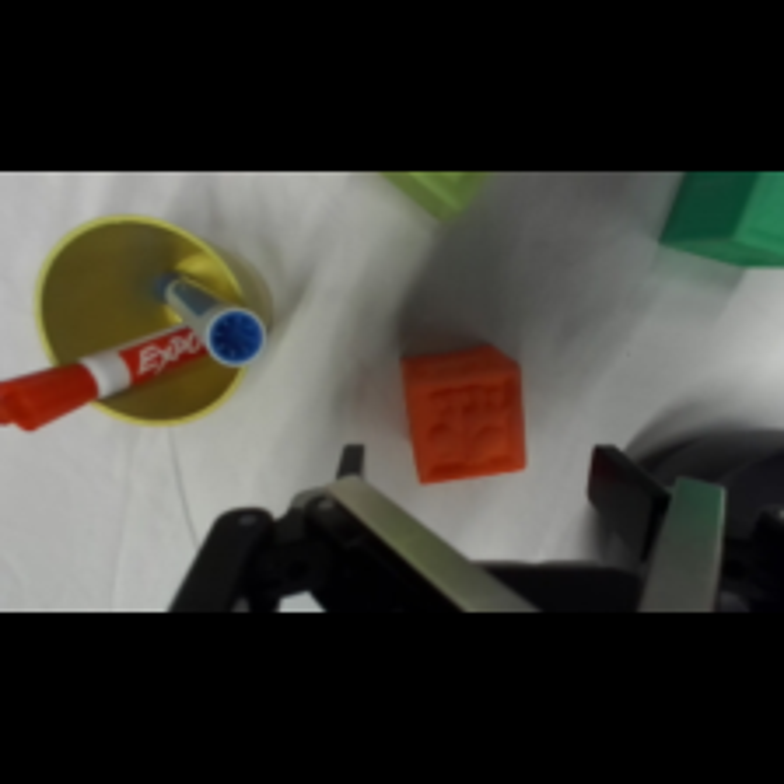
Does the yellow cup come after or before the image centre in a left-to-right scan?
Before.
Should a gripper that must stay clear of the yellow cup avoid moving right from the red cube seen at (463, 414), as seen by the camera?
No.
